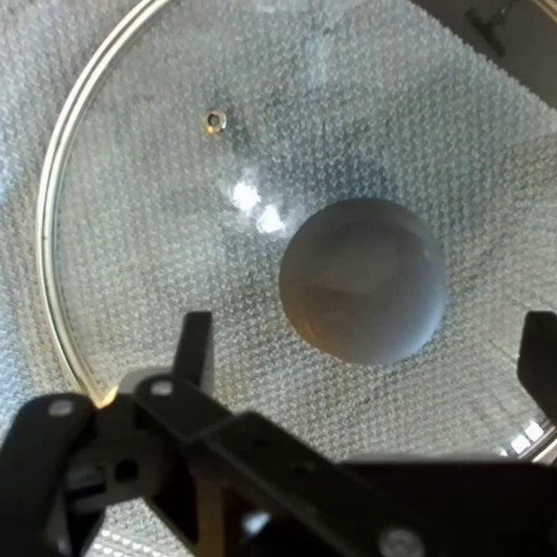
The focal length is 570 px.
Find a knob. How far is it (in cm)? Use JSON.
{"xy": [364, 283], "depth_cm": 19.5}
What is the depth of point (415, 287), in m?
0.196
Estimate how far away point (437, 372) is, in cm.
26.7
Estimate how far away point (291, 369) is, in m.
0.265
